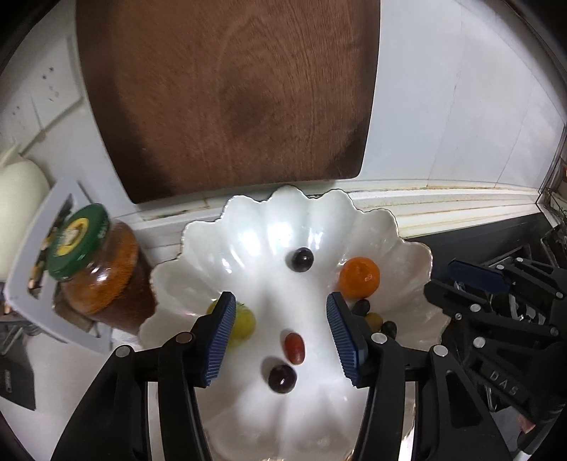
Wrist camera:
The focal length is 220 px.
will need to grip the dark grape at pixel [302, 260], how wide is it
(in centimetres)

2.7 centimetres.

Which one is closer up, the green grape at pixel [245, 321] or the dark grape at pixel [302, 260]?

The green grape.

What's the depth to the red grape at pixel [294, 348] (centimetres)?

18.6 centimetres.

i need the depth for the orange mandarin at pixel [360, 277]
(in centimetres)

21.0 centimetres.

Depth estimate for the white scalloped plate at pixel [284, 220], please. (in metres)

0.266 metres.

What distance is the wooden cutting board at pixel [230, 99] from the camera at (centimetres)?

15.2 centimetres.

